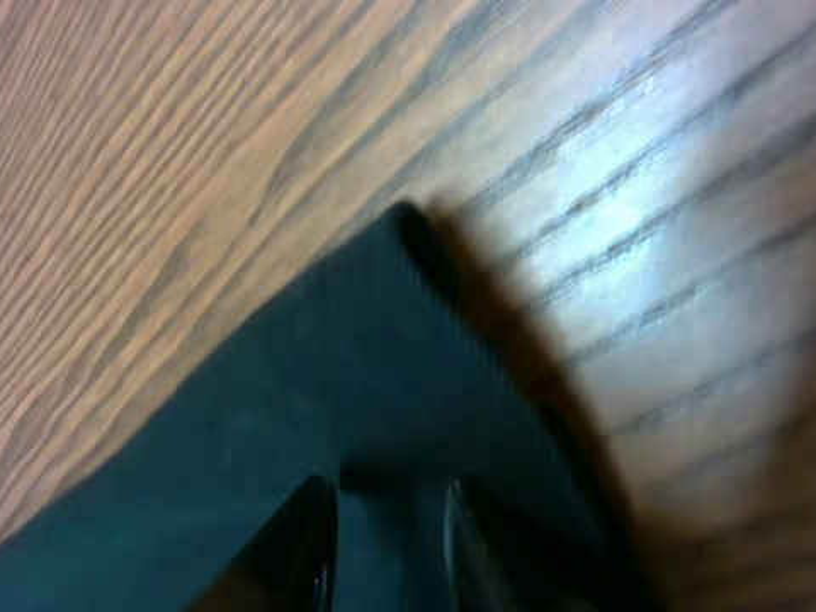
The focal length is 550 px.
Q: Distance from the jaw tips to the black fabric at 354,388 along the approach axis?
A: 1.6 cm.
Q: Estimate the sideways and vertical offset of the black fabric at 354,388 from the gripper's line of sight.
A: Left 0.6 cm, up 1.4 cm.
